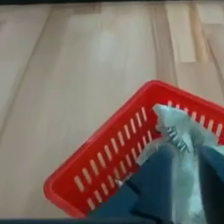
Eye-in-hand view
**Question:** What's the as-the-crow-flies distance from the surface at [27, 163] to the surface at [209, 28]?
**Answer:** About 27.3 centimetres

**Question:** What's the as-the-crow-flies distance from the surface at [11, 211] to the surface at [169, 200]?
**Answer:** About 18.2 centimetres

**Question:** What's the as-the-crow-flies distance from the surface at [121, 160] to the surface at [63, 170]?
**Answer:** About 4.8 centimetres

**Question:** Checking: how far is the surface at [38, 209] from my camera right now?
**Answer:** About 22.3 centimetres

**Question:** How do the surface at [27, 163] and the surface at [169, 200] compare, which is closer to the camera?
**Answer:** The surface at [169, 200]

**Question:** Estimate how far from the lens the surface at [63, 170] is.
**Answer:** About 17.5 centimetres

